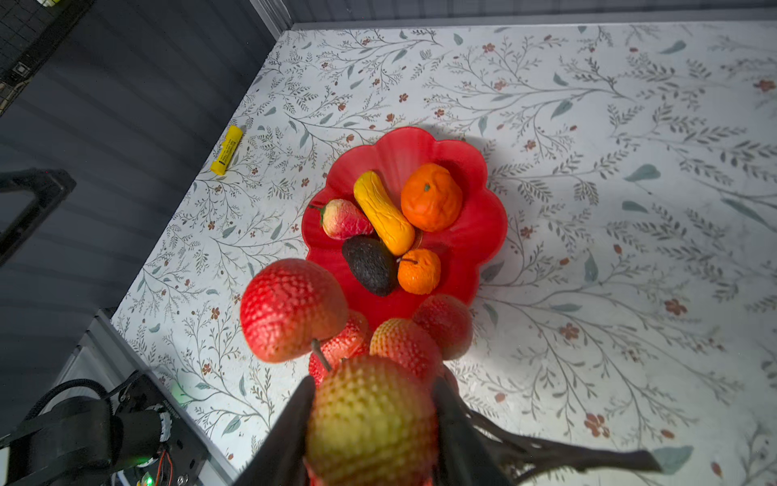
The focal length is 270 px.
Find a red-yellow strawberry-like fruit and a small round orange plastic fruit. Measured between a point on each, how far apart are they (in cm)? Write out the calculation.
Red-yellow strawberry-like fruit: pixel (292, 304), depth ~ 10.0 cm
Small round orange plastic fruit: pixel (433, 196), depth ~ 30.3 cm
Gap across the image ~ 11.4 cm
Depth gap = 30.3 - 10.0 = 20.3 cm
Straight-line distance = sqrt(gap across the image**2 + depth gap**2) = sqrt(11.4**2 + 20.3**2) = 23.3 cm
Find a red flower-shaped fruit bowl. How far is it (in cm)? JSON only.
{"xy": [465, 245], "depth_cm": 32.4}
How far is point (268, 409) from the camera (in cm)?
36.1
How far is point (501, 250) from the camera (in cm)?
32.4
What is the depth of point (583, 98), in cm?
34.8
